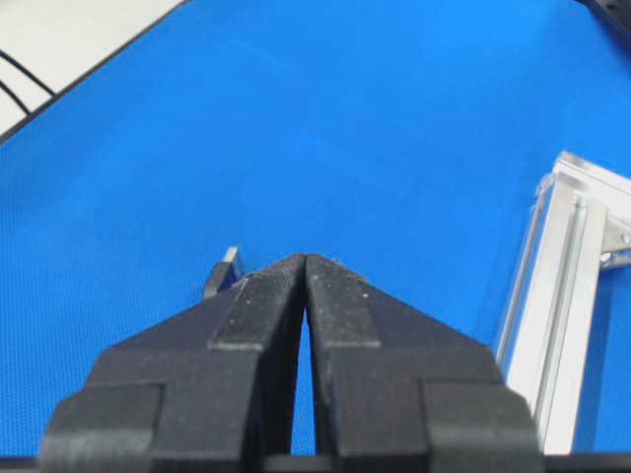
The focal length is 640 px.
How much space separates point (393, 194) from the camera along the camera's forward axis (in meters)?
0.32

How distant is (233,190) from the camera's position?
0.30 meters

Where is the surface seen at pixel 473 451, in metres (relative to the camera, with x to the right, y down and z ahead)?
(0.017, 0.021, 0.066)

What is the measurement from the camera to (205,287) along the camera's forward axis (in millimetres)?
255

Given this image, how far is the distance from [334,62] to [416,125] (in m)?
0.07

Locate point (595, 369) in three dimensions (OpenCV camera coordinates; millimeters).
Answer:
(125, 54, 282)

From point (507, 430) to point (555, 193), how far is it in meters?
0.26

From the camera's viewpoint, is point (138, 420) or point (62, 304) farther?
point (62, 304)

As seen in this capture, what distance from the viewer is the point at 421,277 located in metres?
0.29

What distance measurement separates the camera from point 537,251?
0.28 meters

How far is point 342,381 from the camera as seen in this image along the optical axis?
0.247ft

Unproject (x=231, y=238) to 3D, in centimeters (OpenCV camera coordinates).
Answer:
(-3.6, -0.3, 28.7)

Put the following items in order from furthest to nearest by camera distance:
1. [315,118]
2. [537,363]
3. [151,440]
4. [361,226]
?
[315,118], [361,226], [537,363], [151,440]

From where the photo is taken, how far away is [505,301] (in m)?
0.29

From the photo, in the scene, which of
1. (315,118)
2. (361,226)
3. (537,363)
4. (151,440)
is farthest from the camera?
(315,118)

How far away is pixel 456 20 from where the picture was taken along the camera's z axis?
43.8cm

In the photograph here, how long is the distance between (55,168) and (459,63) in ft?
0.83

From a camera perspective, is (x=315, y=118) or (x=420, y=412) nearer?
(x=420, y=412)

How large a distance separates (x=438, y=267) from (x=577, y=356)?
0.242 feet

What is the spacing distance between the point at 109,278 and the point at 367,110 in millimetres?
176

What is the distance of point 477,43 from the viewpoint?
42.7 centimetres

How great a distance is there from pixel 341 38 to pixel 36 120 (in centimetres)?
18.9
